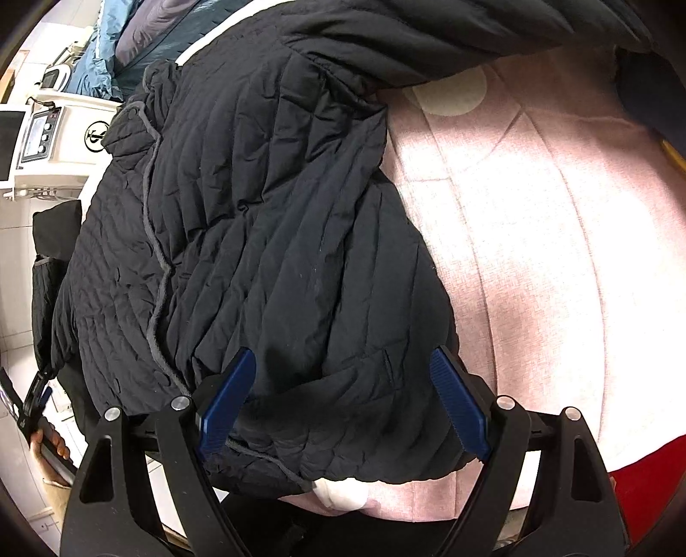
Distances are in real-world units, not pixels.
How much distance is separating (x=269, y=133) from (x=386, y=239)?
0.092 metres

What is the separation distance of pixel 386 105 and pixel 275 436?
21.0cm

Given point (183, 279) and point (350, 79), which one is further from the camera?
point (183, 279)

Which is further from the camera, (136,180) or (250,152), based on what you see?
(136,180)

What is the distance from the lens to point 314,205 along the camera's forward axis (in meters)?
0.135

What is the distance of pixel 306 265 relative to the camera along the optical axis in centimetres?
13.3

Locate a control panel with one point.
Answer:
(40, 134)

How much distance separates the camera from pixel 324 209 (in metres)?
0.134

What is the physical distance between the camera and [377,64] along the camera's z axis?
0.097m

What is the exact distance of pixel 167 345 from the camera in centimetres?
14.9

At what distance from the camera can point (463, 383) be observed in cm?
8.2

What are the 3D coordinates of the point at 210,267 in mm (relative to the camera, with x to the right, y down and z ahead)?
(-87, -9, 160)

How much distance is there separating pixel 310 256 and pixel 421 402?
0.320 feet

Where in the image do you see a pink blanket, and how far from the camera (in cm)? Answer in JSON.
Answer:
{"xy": [536, 240], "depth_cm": 11.8}

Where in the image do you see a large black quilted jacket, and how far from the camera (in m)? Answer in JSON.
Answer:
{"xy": [275, 240], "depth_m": 0.141}

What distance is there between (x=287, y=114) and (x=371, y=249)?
3.56 inches

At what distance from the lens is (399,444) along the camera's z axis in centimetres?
12.5

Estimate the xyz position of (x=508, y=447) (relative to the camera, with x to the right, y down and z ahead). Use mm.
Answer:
(45, 45, 50)

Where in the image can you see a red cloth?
(643,480)

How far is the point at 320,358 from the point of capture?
0.443 feet
